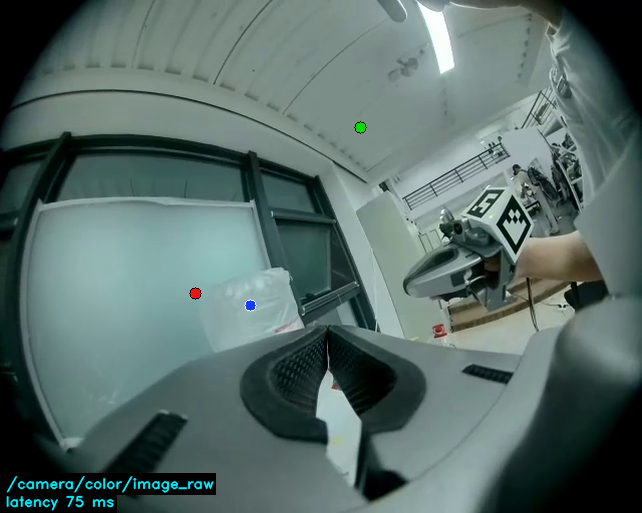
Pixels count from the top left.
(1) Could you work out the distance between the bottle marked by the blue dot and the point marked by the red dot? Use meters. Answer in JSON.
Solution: {"value_m": 0.65}
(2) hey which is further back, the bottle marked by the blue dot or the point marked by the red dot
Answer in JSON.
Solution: {"value": "point marked by the red dot"}
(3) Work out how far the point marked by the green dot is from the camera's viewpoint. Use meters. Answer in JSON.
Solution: {"value_m": 1.65}
